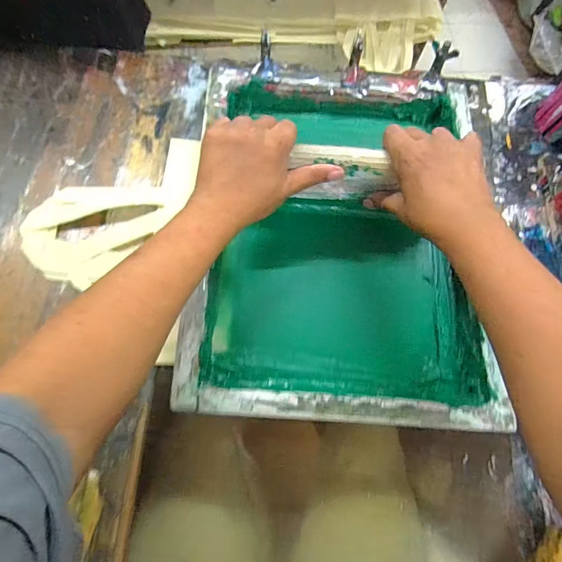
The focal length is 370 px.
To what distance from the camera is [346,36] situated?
1.02m

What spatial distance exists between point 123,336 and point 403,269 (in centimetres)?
33.0

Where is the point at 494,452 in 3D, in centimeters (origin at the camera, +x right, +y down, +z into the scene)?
(23.4, 18.8, 41.0)

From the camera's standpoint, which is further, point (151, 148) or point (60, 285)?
point (151, 148)

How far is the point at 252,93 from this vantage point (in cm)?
50.6

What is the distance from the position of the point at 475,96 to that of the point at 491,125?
57 mm

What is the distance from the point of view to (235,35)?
3.375 ft

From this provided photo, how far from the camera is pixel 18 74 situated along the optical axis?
0.56m

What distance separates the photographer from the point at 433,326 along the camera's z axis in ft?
1.47

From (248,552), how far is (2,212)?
57.3 cm

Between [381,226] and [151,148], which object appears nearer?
[381,226]

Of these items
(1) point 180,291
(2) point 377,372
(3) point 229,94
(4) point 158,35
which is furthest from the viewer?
(4) point 158,35

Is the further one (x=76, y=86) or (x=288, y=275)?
(x=76, y=86)

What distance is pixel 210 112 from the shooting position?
0.49m

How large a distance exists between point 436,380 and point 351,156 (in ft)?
0.87

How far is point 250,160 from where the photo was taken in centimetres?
34.6

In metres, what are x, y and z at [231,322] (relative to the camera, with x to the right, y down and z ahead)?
(-0.058, 0.049, 0.435)

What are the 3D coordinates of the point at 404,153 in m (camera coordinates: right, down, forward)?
(0.120, -0.124, 0.363)

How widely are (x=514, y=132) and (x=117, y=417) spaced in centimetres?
62.3

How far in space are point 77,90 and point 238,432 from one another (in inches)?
22.19

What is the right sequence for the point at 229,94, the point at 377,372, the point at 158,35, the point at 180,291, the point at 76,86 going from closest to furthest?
the point at 180,291 → the point at 377,372 → the point at 229,94 → the point at 76,86 → the point at 158,35

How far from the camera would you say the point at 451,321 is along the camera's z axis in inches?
17.76

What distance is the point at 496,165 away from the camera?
53.0 centimetres
